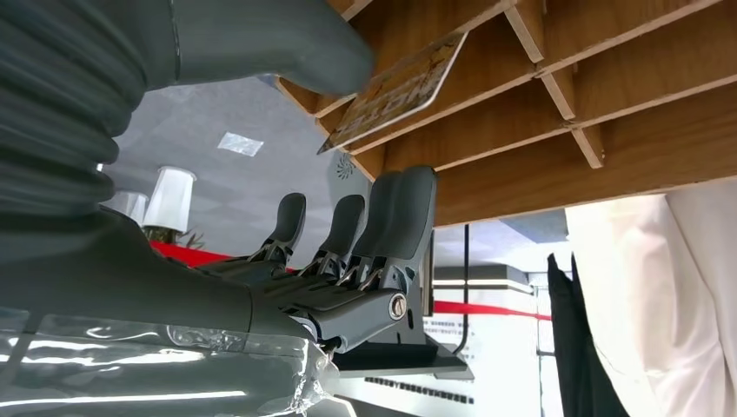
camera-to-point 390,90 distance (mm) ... 145
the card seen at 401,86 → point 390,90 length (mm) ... 7
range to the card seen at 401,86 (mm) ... 140
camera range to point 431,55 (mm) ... 141
